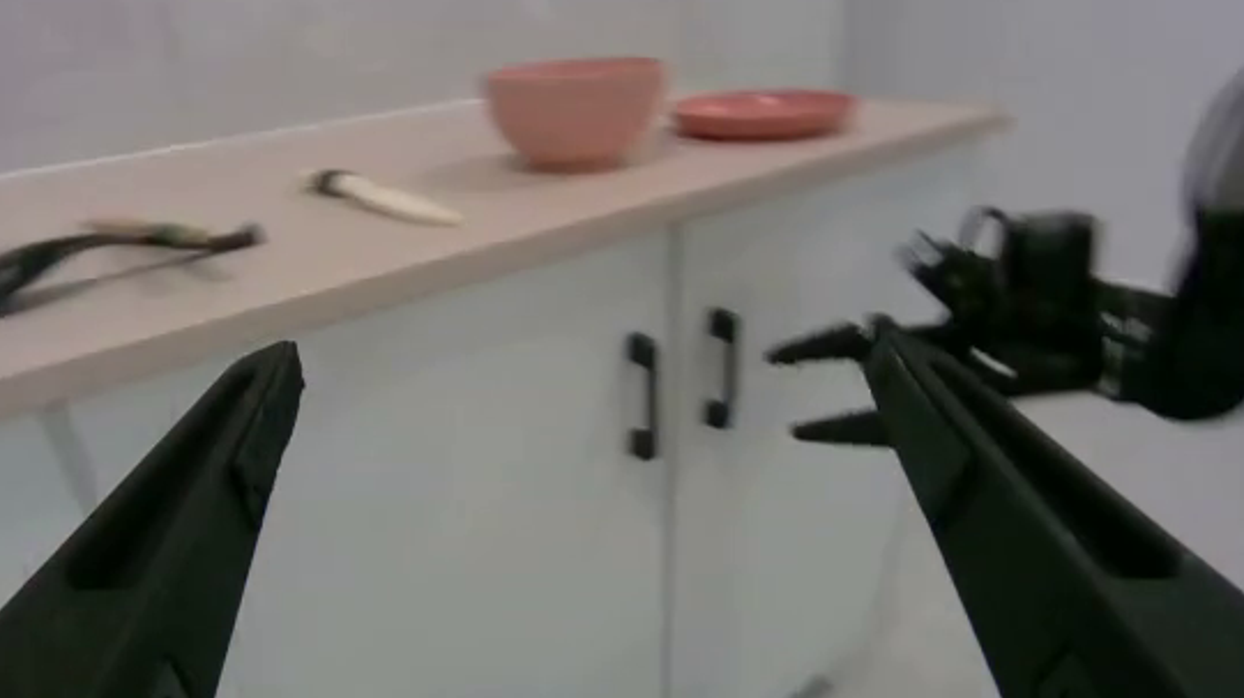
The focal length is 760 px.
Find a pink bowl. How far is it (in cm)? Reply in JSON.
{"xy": [572, 109], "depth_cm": 57.2}
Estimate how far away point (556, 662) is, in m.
0.638
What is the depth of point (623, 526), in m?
0.628
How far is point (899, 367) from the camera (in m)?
0.119
